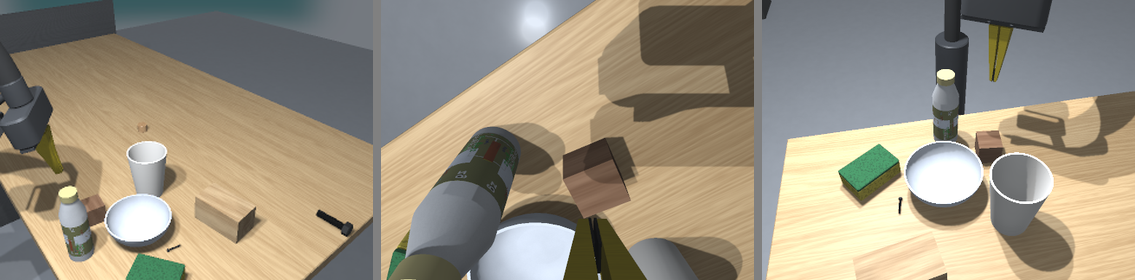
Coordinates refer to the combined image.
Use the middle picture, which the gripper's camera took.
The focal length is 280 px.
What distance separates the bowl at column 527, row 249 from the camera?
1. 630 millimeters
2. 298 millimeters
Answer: 2. 298 millimeters
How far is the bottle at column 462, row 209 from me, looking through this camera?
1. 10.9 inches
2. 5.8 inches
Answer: 2. 5.8 inches
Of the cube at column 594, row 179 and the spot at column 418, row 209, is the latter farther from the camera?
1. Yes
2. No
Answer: 2. No
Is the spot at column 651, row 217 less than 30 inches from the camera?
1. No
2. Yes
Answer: 2. Yes
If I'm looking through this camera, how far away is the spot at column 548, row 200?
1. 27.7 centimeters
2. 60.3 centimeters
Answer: 1. 27.7 centimeters
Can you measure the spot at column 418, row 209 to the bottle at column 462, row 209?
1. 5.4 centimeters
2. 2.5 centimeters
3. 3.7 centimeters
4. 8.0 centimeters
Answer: 2. 2.5 centimeters
